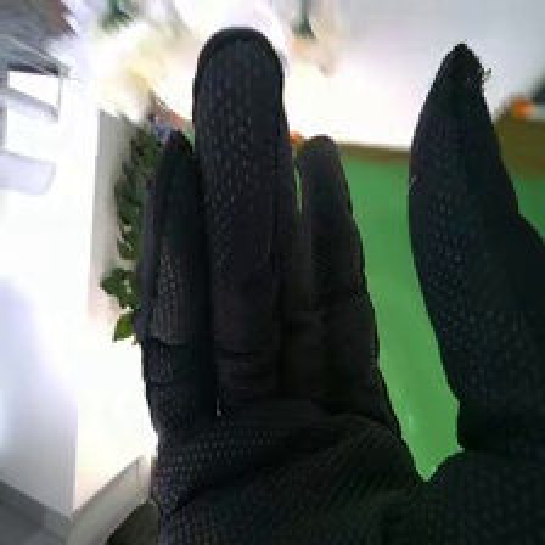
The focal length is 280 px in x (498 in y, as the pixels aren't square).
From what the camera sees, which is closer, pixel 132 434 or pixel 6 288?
pixel 6 288

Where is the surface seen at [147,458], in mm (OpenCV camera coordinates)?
(-1653, 1366, 3530)

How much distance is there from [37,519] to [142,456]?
1024 millimetres

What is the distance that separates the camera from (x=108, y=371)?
9.241ft

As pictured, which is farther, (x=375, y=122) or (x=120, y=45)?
(x=375, y=122)

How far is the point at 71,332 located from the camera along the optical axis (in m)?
2.545

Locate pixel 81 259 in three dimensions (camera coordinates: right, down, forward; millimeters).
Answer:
(-1795, -61, 2528)

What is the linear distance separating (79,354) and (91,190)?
0.860m

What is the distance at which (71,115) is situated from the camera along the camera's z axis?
2.533 m

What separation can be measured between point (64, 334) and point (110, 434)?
78.2 centimetres

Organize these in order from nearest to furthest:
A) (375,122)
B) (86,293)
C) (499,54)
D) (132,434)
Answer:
(499,54)
(375,122)
(86,293)
(132,434)

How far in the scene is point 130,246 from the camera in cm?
275.7

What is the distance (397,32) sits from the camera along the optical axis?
0.153 metres

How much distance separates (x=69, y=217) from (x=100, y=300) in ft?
1.666

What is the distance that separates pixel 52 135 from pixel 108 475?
2035 mm

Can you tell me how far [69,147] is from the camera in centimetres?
253.5

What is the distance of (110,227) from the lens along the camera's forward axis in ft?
8.819

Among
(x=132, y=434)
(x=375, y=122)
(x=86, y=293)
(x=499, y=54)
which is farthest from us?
(x=132, y=434)

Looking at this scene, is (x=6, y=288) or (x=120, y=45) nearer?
(x=120, y=45)

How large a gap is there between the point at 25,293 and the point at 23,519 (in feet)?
4.035

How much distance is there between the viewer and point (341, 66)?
18.6 centimetres

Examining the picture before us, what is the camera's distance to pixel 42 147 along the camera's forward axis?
101.40 inches

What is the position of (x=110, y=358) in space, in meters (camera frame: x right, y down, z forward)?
(-1.700, 0.512, 2.823)
